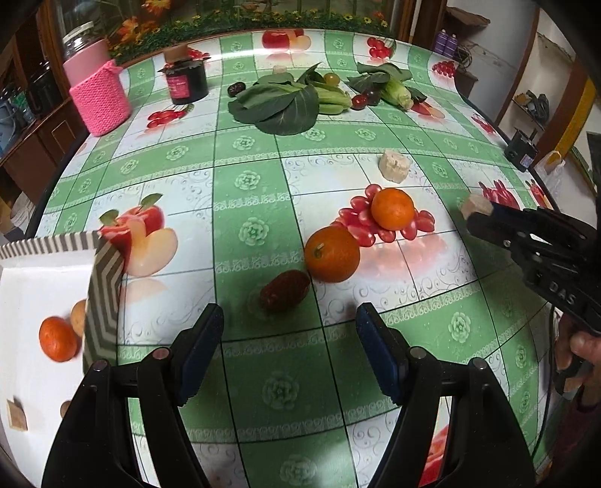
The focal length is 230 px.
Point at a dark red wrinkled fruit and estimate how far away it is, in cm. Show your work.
Location: (286, 290)
Edges: (264, 309), (306, 274)
Size in pixels = √((306 − 264)² + (309 − 274)²) = 55 px
Physical size ≈ 3.0 cm
Distance from the camera = focal length × physical size ÷ size in pixels = 230 × 3.0 ÷ 55 = 12.5 cm
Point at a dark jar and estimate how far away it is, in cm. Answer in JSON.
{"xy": [186, 77], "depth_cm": 22.2}
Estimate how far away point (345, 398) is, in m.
0.105
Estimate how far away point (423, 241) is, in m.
0.155
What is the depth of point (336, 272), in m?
0.120
